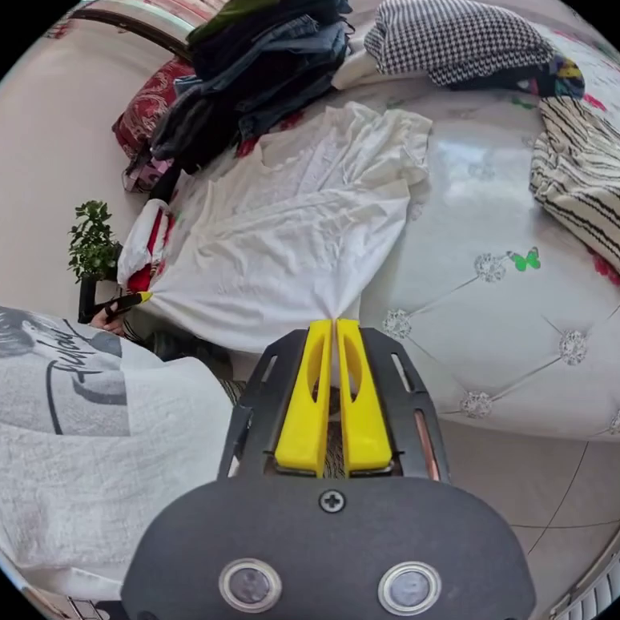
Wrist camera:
How far away from the viewer does the point at 392,169 sit? In cm, please. No need to be exact. Return JSON. Answer: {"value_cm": 27}
Camera distance of the point at 162,269? In cm, please. No need to be exact. Return JSON. Answer: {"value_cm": 75}
Distance of the point at 162,269 relative to the point at 295,124? In cm, please. No need to be exact. Return JSON. Answer: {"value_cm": 67}
distance camera the point at 297,462
In cm, please. No need to be exact. Return JSON. Answer: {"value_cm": 6}
In this picture, how far from the camera is the point at 497,297? In cm, please. No need to be exact. Return JSON. Answer: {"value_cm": 18}
So how far is the point at 457,393 from the point at 392,169? In cm, please. No need to be exact. Return JSON. Answer: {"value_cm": 29}
In this image, which is closer: the point at 512,366 or the point at 295,124? Return JSON. Answer: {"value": "point at 512,366"}
